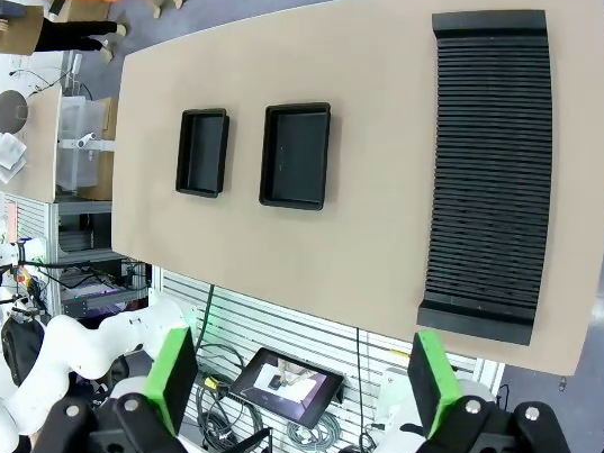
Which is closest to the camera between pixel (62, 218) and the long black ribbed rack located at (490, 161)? the long black ribbed rack located at (490, 161)
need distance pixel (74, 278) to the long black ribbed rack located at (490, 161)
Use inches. about 101.6 in
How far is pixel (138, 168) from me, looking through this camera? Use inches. about 40.7 in
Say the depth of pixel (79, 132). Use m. about 2.009 m
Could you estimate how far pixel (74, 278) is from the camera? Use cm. about 236.0 cm
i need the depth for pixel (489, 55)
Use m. about 0.522 m
